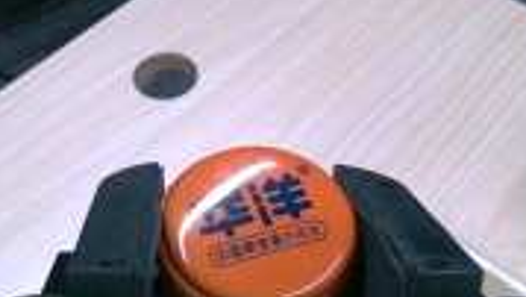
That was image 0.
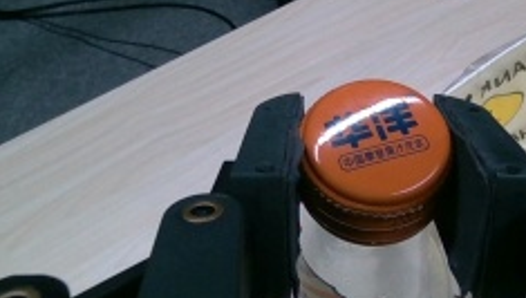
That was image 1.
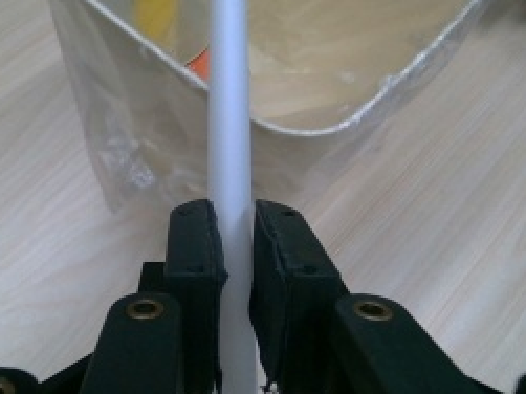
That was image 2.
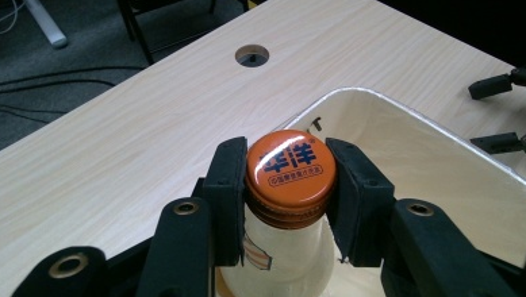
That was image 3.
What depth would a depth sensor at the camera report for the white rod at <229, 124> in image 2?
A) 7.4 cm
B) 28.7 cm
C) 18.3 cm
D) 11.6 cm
D
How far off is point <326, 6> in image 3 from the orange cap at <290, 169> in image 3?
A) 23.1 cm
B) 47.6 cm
B
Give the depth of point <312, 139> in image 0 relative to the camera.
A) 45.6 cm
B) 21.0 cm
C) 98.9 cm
A
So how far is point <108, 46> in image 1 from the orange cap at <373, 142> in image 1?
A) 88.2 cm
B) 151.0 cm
B
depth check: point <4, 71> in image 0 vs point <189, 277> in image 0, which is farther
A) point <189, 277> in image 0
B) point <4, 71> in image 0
B
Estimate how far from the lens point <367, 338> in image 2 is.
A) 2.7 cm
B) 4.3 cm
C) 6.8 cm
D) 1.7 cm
C
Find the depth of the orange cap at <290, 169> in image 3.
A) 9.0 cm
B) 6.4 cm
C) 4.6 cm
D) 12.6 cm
A
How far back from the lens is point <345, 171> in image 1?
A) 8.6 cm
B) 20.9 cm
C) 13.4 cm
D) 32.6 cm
A
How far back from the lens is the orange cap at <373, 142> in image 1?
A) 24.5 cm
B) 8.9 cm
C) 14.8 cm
B
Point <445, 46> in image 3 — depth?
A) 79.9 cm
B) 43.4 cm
B
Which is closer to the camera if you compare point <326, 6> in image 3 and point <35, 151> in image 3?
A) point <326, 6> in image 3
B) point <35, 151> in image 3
B
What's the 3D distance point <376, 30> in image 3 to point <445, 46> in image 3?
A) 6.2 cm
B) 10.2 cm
B
